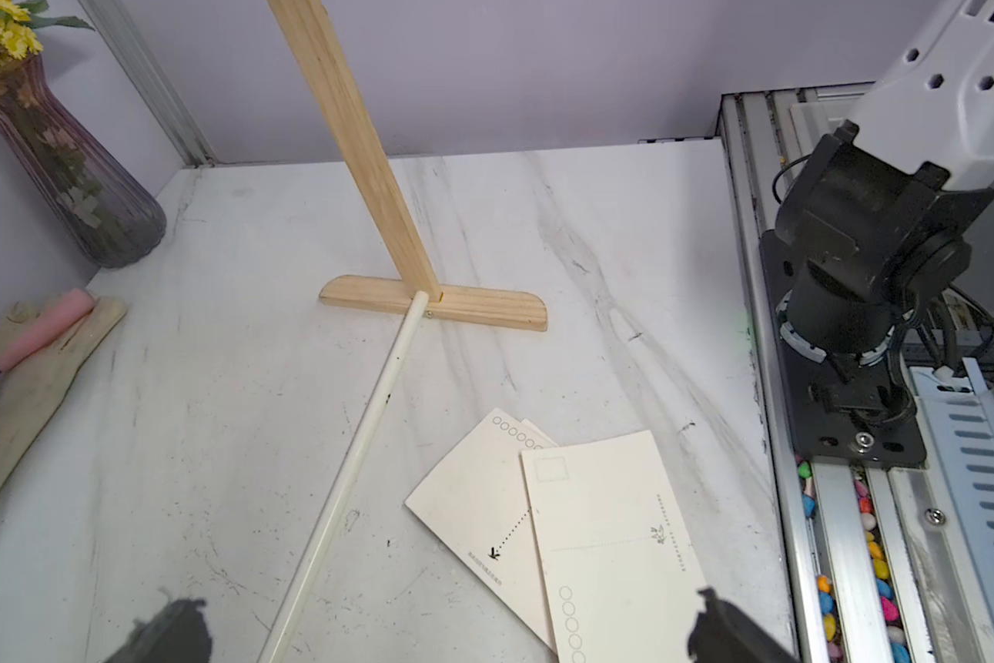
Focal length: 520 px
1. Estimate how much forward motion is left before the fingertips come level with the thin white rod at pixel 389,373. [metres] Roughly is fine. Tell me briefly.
0.30 meters along the approach axis.
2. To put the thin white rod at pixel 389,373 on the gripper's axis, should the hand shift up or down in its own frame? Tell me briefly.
Move down.
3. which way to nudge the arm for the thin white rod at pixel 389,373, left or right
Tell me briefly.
Easy: left.
